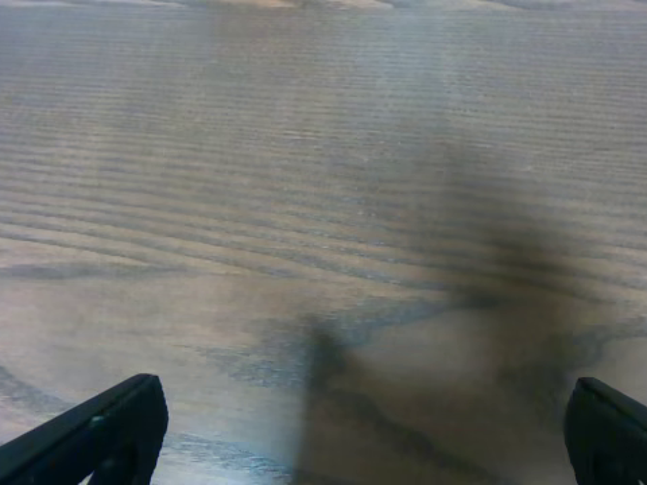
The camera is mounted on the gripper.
depth at the point at (64, 293) = 21.3 centimeters
depth at the point at (399, 115) = 22.7 centimeters
depth at the point at (450, 426) = 16.0 centimeters
depth at the point at (235, 348) = 18.8 centimeters
depth at the point at (601, 433) = 7.7 centimeters
depth at the point at (395, 182) = 20.9 centimeters
the point at (209, 77) distance to camera = 26.0 centimeters
3D dist the point at (601, 433) to the point at (450, 426) = 9.0 centimeters
